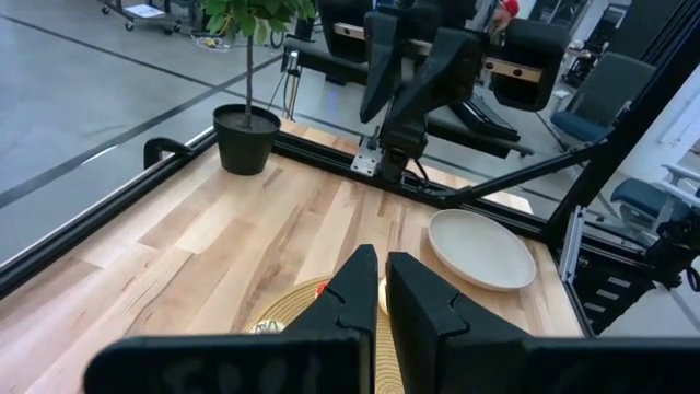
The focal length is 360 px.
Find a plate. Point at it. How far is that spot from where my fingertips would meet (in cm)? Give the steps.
Where the fingertips would meet: at (385, 262), depth ≈ 11.0 cm
Plate: at (477, 247), depth ≈ 64.8 cm
Ahead = object depth − fingertip depth = 64.8 − 11.0 = 53.8 cm
Right of the fingertips ≈ 21.8 cm
Down from the fingertips ≈ 6.8 cm
Straight-line distance = √(ahead² + right² + down²) = √(53.8² + 21.8² + 6.8²) = 58.4 cm
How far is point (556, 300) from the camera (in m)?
0.602
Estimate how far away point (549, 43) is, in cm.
22.8
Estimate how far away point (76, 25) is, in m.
3.457
